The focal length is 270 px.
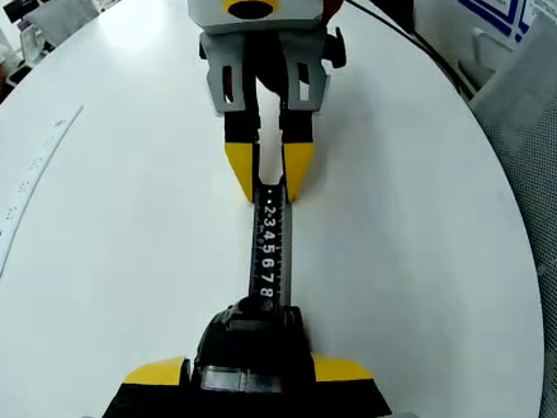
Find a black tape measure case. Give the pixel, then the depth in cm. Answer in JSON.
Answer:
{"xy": [249, 394], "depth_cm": 7.3}

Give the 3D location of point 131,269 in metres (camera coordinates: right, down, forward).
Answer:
(-0.118, 0.048, 0.189)

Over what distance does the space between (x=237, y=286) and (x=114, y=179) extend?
6.93 inches

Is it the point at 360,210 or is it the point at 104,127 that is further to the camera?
the point at 104,127

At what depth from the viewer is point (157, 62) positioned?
0.38 meters

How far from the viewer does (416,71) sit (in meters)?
0.33

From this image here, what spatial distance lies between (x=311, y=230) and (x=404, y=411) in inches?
5.89

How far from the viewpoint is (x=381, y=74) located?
0.32m

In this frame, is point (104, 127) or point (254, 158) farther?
point (104, 127)

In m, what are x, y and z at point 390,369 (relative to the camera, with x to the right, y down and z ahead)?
(0.076, 0.103, 0.144)

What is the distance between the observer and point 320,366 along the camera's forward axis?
88 mm

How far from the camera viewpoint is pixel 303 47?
0.16 metres

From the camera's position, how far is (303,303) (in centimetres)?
17.3

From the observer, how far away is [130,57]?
1.373ft

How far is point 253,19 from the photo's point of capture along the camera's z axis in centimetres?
12.7

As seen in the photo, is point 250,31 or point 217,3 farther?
point 250,31

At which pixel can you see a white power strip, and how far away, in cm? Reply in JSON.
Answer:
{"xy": [31, 187], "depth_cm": 25.5}

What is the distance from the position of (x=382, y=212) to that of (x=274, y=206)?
87 mm

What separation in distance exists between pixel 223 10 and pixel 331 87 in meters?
0.21
